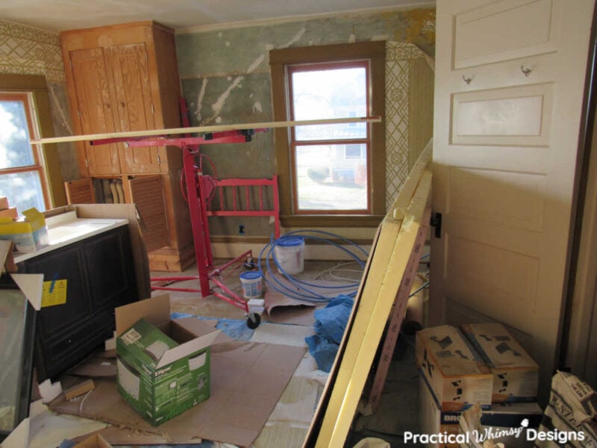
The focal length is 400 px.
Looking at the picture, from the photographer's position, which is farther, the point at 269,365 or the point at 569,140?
the point at 269,365

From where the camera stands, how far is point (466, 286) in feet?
6.72

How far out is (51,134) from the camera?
13.1 feet

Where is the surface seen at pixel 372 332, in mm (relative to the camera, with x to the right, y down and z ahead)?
(233, 344, 1280)

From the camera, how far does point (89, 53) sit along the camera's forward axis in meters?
4.11

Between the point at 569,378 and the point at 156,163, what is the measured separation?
3.87m

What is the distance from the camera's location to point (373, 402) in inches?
80.8

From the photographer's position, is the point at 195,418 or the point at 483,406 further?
the point at 195,418

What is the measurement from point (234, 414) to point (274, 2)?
3242 millimetres

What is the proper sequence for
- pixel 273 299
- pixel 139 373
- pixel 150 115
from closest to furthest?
1. pixel 139 373
2. pixel 273 299
3. pixel 150 115

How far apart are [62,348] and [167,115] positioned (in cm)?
252

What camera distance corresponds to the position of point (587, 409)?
1.25 meters

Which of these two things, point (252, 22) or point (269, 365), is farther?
point (252, 22)

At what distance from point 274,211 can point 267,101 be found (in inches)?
45.4

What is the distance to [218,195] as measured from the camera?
4.61 metres

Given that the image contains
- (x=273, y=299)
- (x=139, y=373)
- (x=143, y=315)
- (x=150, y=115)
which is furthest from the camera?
(x=150, y=115)

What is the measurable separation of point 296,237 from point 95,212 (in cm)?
191

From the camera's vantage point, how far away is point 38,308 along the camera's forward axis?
206 centimetres

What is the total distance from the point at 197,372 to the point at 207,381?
0.12 metres

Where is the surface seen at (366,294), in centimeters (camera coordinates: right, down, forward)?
(23, 24, 136)

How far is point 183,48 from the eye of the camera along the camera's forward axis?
4.32 metres

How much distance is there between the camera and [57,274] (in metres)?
2.42

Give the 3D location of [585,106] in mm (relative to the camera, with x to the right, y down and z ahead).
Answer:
(1045, -428, 1474)
